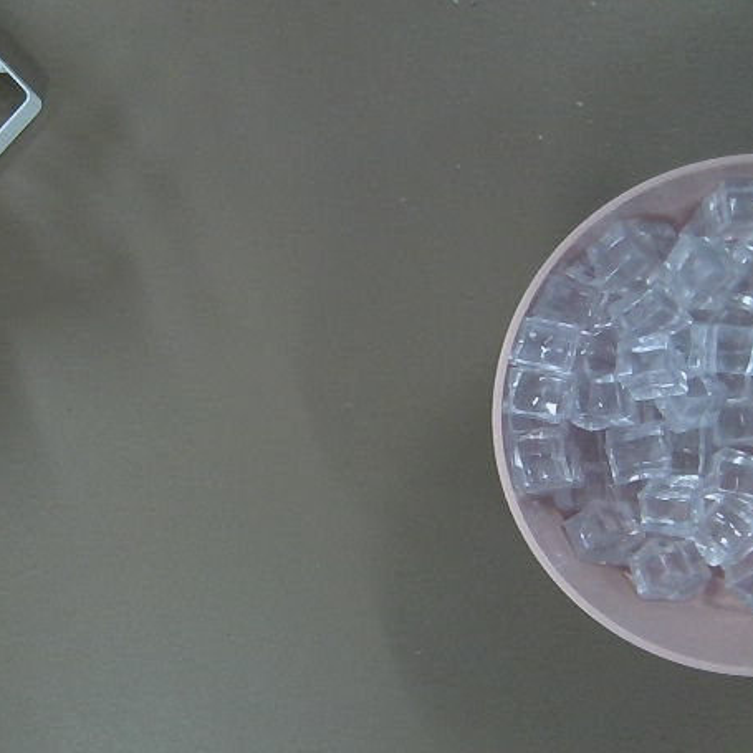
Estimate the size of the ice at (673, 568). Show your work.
True size ≈ 3.3 cm
Endpoints: (629, 568), (707, 568)
Size in the image = 707 - 629 = 78 px
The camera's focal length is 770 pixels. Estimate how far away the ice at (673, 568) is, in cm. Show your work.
Distance = focal length × true size / size in the image = 770 × 3.3 / 78 = 32.6 cm
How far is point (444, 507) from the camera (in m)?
0.40
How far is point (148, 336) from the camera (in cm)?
42.0
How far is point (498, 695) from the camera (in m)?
0.40
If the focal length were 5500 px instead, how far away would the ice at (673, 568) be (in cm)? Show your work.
Distance = focal length × true size / size in the image = 5500 × 3.3 / 78 = 232.7 cm
